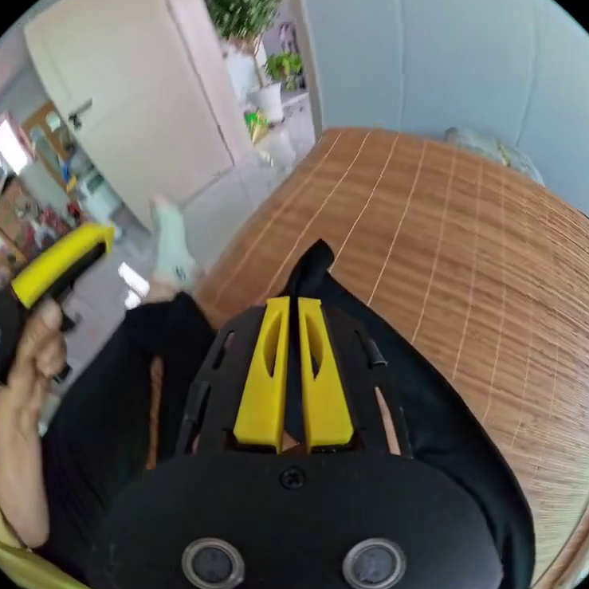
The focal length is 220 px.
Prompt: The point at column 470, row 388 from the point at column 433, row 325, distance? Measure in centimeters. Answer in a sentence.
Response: The distance from the point at column 470, row 388 to the point at column 433, row 325 is 15.8 cm.

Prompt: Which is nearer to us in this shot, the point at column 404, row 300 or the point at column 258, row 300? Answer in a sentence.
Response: Of the point at column 404, row 300 and the point at column 258, row 300, the one in front from the camera's view is the point at column 404, row 300.

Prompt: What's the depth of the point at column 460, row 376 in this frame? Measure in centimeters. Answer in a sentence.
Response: The point at column 460, row 376 appears at a camera distance of 35.6 cm.

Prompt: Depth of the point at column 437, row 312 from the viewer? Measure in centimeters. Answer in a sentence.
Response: In this image, the depth of the point at column 437, row 312 is roughly 42.2 cm.

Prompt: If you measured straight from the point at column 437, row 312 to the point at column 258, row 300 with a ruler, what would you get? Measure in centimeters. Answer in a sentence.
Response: The distance separating the point at column 437, row 312 and the point at column 258, row 300 is roughly 41.1 cm.

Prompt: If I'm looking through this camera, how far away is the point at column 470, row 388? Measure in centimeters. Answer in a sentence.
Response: From the viewpoint of this photo, the point at column 470, row 388 is 34.0 cm away.

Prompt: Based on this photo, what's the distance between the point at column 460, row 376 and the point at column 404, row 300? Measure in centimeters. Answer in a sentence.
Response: Measured in 3D, the distance from the point at column 460, row 376 to the point at column 404, row 300 is 20.2 cm.

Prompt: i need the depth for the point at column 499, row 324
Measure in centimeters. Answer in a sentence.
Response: Measured from the camera, the point at column 499, row 324 is 37.1 cm away.

